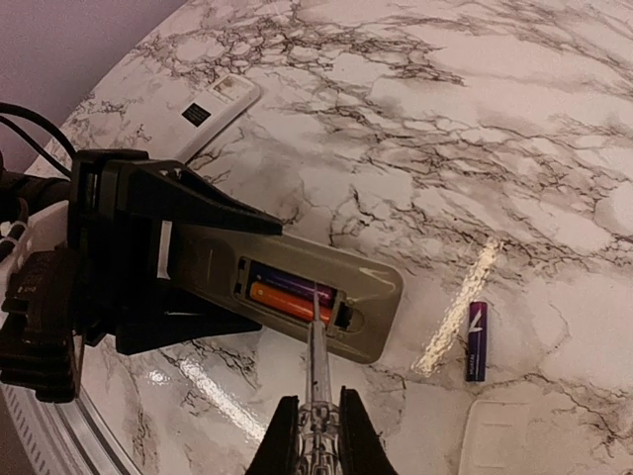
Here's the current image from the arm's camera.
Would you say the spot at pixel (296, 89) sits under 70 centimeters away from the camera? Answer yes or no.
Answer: yes
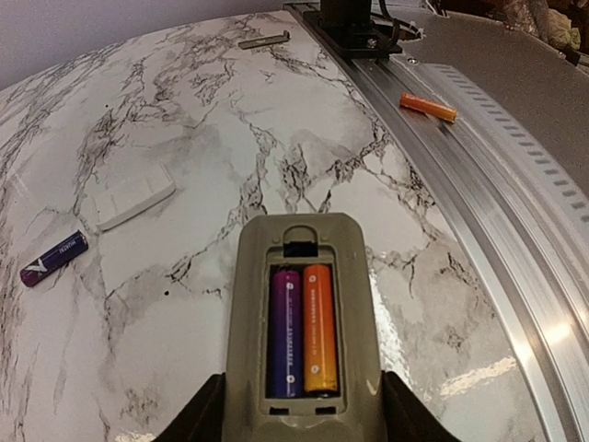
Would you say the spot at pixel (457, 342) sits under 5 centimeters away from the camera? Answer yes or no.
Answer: no
